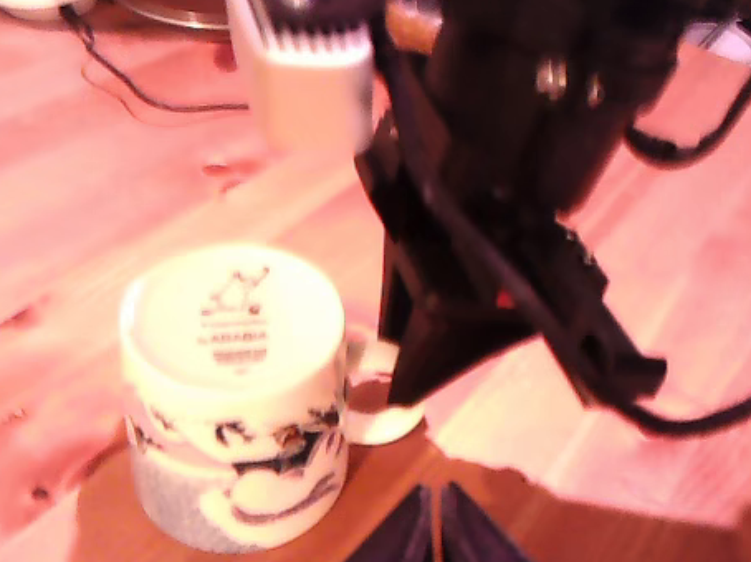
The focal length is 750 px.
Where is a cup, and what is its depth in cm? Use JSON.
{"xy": [242, 359], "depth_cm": 23.0}
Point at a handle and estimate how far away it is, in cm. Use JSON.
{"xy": [392, 427], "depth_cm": 31.2}
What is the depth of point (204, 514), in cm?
25.5
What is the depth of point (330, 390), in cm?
24.5
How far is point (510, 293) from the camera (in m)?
0.21
